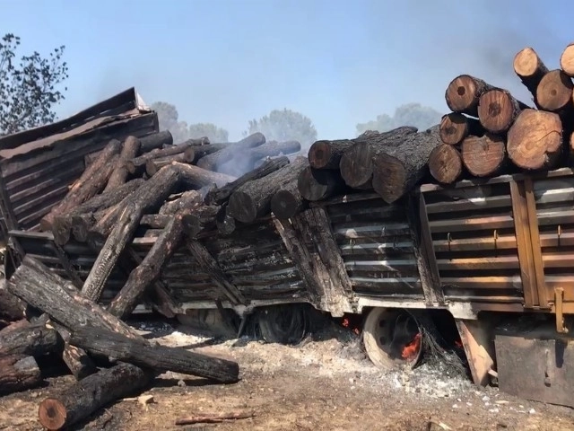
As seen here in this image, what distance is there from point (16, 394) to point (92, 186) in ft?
16.1

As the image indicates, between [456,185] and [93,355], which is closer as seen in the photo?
[456,185]

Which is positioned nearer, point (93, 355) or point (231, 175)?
point (93, 355)

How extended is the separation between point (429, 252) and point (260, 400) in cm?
225

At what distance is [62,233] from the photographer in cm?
911

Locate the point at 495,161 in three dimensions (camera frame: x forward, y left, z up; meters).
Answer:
(5.23, -1.82, 0.47)

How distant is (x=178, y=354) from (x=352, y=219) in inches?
91.8

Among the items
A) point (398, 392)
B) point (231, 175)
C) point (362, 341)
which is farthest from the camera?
point (231, 175)

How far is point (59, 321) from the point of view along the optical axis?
25.1 ft

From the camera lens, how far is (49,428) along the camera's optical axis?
5094mm

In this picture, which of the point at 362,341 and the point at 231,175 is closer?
the point at 362,341

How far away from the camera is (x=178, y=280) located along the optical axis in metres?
8.98

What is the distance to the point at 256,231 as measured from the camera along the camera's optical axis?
23.9 ft

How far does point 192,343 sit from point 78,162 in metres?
4.37

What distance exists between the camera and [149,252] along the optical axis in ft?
27.4

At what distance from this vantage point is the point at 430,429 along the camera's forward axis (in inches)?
202

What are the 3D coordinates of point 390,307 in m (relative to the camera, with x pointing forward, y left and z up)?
(6.88, -1.18, -1.05)

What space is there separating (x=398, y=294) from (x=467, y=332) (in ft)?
2.70

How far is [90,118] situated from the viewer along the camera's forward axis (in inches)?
471

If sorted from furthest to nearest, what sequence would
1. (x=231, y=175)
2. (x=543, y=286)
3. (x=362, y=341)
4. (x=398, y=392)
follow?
(x=231, y=175) > (x=362, y=341) > (x=398, y=392) > (x=543, y=286)

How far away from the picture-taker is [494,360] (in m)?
6.12

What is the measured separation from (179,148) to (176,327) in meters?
3.09

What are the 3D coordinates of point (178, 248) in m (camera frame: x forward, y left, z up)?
(8.32, 1.48, -0.45)
